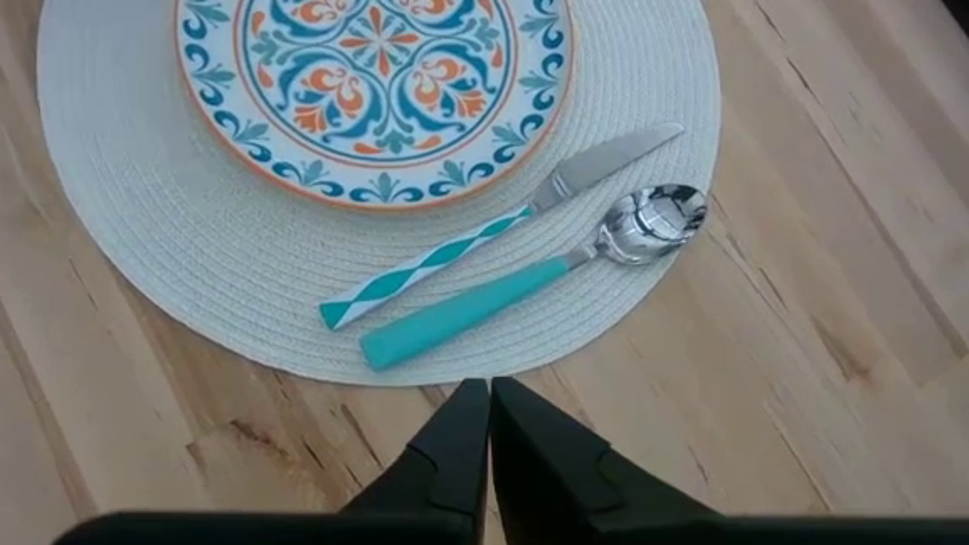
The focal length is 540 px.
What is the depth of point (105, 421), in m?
0.24
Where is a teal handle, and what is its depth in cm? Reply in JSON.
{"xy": [421, 330], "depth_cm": 25.7}
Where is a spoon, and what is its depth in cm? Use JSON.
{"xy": [650, 226], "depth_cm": 27.7}
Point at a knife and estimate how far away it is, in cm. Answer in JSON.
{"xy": [604, 158], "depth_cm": 29.7}
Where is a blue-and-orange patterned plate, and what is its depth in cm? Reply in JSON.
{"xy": [381, 100], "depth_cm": 28.3}
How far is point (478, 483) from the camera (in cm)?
6.4
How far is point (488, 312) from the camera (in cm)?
26.5
